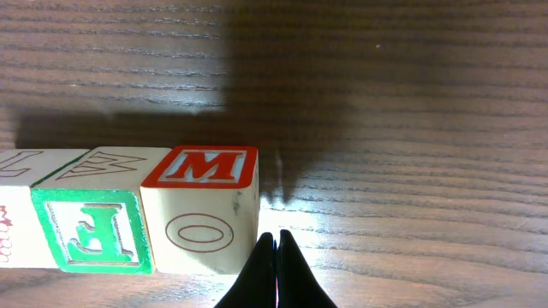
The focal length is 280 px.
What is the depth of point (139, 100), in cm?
9.4
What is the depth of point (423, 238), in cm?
11.2
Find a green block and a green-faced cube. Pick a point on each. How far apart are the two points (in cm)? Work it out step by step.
Green block: at (92, 219), depth: about 7.6 cm
Green-faced cube: at (86, 199), depth: about 7.4 cm
Difference in the image plane: about 0.6 cm
Depth difference = 7.6 - 7.4 = 0.2 cm
Straight-line distance = sqrt(difference in the image plane^2 + depth difference^2) = sqrt(0.6^2 + 0.2^2) = 0.6 cm
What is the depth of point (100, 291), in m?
0.130
